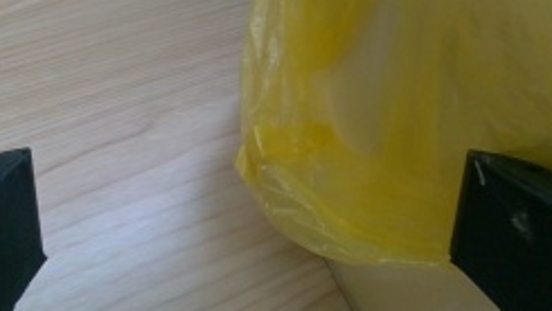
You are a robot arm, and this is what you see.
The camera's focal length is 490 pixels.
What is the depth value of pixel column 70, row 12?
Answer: 19.8 centimetres
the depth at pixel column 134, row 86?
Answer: 18.5 centimetres
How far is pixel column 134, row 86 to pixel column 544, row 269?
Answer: 14.8 centimetres
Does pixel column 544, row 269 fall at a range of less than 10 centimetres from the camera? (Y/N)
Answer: Y
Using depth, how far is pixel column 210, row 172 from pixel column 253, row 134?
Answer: 2.0 centimetres
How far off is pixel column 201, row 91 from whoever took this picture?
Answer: 19.4 centimetres
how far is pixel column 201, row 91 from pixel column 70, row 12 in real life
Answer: 6.8 centimetres
